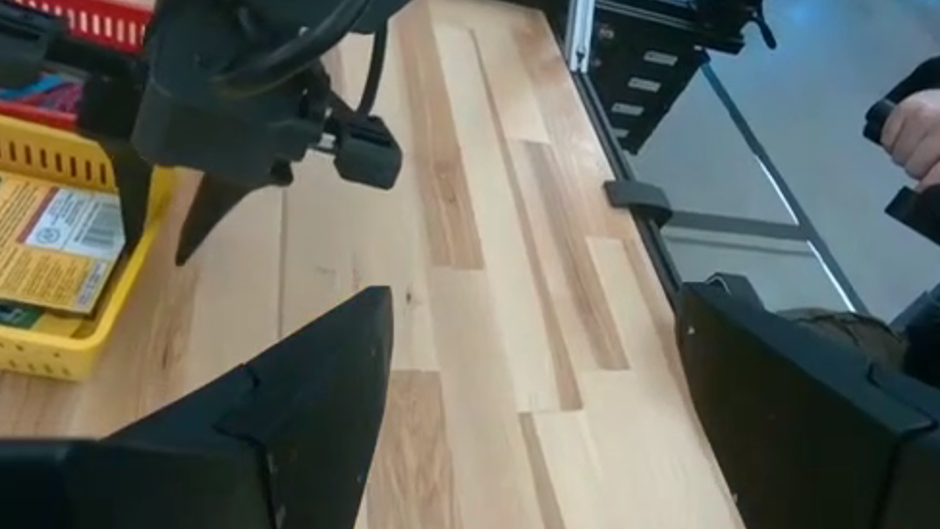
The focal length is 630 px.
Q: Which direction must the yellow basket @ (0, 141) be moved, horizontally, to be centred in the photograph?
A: right
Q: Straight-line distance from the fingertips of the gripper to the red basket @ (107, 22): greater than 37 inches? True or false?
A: False
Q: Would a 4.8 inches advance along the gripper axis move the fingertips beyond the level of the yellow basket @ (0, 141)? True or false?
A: False
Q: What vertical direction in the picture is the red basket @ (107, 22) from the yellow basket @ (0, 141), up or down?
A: up
